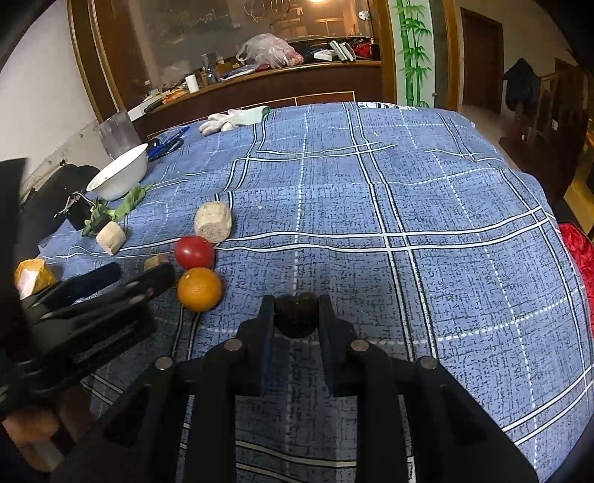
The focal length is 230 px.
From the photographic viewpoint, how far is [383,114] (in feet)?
1.011

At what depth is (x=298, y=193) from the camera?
22.0 centimetres

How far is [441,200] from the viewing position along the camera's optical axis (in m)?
0.179

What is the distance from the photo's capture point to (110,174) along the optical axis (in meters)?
0.347

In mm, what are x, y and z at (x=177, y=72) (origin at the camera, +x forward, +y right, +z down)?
(782, -580, -860)

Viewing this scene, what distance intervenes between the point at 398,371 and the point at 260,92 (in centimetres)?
83.2

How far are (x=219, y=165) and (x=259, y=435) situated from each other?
31.1 centimetres

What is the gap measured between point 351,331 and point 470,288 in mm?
105

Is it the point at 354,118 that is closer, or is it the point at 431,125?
the point at 431,125

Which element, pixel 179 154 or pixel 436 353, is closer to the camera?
pixel 436 353

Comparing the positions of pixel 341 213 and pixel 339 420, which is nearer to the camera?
pixel 339 420

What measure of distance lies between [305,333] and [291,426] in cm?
5.3

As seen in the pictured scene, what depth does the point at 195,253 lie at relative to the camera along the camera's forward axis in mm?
159

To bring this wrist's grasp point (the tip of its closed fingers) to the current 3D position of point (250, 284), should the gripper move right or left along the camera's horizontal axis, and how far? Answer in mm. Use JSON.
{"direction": "left", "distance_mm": 32}

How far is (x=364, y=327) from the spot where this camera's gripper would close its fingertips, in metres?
0.042

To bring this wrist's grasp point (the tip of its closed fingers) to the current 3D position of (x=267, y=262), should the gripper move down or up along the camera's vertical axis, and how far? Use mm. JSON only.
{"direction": "up", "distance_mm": 24}

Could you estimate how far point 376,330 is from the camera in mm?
121

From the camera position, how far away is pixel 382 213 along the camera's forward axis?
0.601ft

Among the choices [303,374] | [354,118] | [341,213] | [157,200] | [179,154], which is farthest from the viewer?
[179,154]

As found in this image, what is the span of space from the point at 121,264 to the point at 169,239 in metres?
0.070

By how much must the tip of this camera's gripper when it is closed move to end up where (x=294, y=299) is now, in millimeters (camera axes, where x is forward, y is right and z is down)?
(-17, -1, -9)

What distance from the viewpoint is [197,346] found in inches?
5.18

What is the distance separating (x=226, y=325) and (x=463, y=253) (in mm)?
180

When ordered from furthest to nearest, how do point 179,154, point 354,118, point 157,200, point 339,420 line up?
point 179,154
point 354,118
point 157,200
point 339,420

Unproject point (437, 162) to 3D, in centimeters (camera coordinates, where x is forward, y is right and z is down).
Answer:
(21.1, 16.4, -9.3)

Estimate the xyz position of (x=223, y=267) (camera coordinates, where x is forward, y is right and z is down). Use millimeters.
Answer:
(173, -55, 18)

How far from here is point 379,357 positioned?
0.216 feet
